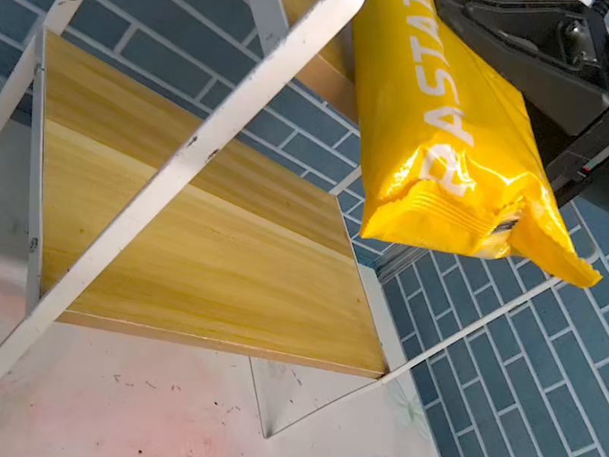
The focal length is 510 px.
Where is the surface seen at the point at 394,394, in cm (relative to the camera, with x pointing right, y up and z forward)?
(13.8, -23.9, 74.3)

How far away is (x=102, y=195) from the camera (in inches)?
12.81

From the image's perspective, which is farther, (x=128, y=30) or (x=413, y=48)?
(x=128, y=30)

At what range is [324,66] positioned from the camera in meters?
0.190

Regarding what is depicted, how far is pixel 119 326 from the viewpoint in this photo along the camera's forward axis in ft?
0.942

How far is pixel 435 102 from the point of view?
16.4cm

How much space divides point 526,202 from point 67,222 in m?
0.240

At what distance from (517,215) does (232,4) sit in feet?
1.420

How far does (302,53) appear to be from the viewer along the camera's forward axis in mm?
174

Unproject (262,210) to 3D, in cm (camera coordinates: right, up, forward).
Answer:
(-3.4, 1.1, 44.3)

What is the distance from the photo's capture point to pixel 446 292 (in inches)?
34.24

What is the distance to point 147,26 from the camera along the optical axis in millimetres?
533

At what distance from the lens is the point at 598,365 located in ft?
2.205

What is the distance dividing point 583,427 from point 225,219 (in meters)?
0.595

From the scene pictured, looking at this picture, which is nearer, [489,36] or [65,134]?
[489,36]

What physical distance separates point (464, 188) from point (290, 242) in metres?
0.292

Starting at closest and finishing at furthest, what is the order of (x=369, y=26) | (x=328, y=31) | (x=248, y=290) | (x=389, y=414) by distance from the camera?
(x=328, y=31), (x=369, y=26), (x=248, y=290), (x=389, y=414)

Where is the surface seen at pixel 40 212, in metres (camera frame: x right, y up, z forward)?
(-0.136, 0.005, 0.288)

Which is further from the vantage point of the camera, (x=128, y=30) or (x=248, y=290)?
(x=128, y=30)

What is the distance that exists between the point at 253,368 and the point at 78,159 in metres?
0.311

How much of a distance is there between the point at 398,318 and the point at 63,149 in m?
0.708

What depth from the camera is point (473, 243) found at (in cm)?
18.0

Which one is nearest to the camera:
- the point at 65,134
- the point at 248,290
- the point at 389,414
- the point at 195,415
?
the point at 65,134
